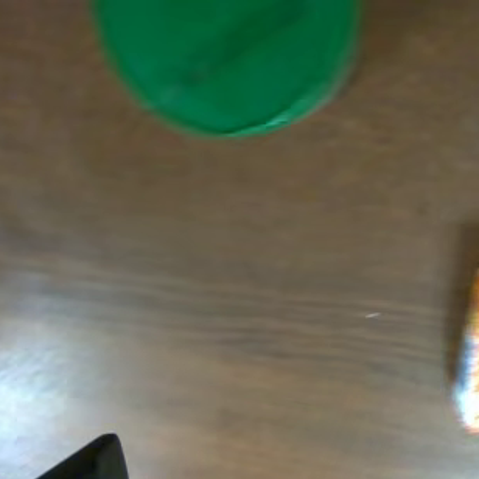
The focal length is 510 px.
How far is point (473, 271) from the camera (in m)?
0.227
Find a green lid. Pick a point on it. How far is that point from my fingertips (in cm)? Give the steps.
Where the fingertips would meet: at (311, 459), depth ≈ 9.5 cm
Green lid: at (234, 62), depth ≈ 12.7 cm
Forward = object depth - fingertip depth = 12.7 - 9.5 = 3.2 cm
Right of the fingertips ≈ -2.0 cm
Down from the fingertips ≈ -8.9 cm
Distance = √(forward² + right² + down²) = √(3.2² + (-2.0)² + (-8.9)²) = 9.7 cm
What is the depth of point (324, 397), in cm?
25.7
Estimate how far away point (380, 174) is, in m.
0.216
